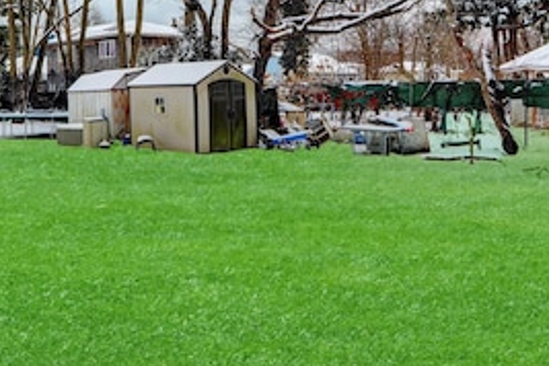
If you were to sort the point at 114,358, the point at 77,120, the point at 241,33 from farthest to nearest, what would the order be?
1. the point at 241,33
2. the point at 77,120
3. the point at 114,358

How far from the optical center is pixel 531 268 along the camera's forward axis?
20.9ft

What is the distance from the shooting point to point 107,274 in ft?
19.0

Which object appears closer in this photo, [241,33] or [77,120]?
[77,120]

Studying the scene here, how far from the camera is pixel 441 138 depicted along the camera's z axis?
20295mm

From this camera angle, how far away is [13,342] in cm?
431

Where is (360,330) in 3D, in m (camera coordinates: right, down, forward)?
(0.48, 0.84, 4.74)

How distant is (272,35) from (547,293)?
47.7 feet

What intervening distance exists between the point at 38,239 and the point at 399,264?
3205mm

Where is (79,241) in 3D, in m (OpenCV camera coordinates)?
(-1.78, 0.54, 6.94)

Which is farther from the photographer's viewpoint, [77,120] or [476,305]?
[77,120]

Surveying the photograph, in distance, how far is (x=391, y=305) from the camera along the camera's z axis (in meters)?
5.24

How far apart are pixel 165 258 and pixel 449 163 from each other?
8.94 meters

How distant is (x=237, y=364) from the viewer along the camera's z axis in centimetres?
413

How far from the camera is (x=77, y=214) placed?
27.2 feet

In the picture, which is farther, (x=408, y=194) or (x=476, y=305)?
(x=408, y=194)

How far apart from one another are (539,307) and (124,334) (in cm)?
266

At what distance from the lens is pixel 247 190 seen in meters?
10.4

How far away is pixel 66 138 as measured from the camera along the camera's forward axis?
1749 cm

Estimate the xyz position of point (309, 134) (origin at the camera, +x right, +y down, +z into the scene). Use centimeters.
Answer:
(77, -113, 1791)

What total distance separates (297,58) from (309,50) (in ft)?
8.40

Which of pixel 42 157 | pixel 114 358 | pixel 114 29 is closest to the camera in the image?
pixel 114 358

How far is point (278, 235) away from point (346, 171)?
5467mm
